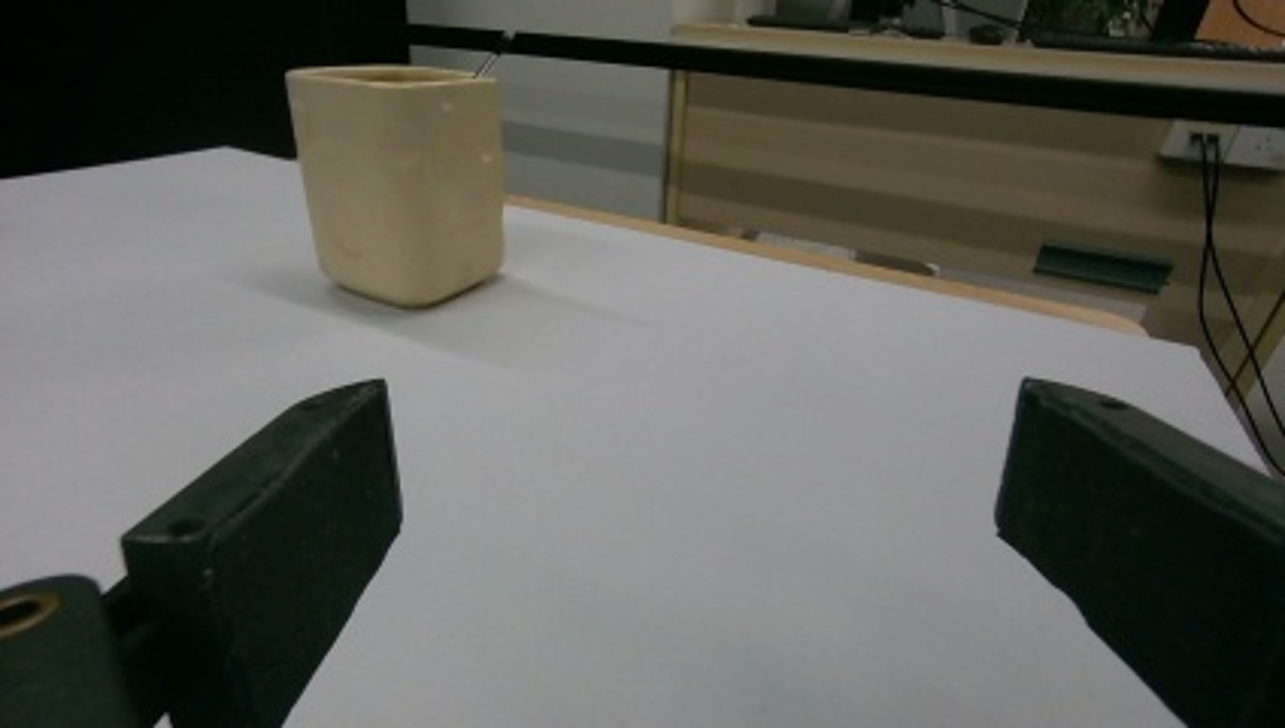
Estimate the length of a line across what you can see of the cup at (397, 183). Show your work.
Actual span ≈ 9.7 cm
Endpoints: (305, 190), (502, 177)
Apparent span = √((502 − 305)² + (190 − 177)²) = 197 px
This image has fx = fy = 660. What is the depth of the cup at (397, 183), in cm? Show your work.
Depth = focal length × actual span ÷ apparent span = 660 × 9.7 ÷ 197 = 32.5 cm
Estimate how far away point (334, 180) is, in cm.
31.8
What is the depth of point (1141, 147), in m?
1.14
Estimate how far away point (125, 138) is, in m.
0.97
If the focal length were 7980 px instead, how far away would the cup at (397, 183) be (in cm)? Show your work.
Depth = focal length × actual span ÷ apparent span = 7980 × 9.7 ÷ 197 = 392.9 cm
